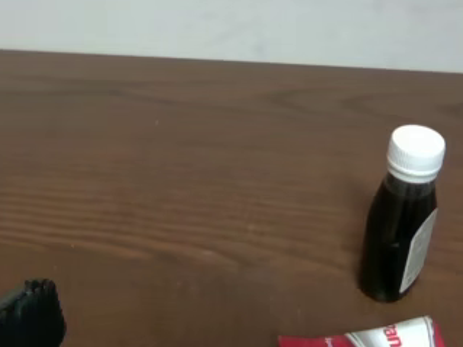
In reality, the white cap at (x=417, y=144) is 28 mm wide.
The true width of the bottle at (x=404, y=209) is 38 mm.
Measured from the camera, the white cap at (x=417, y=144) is 256 mm away.
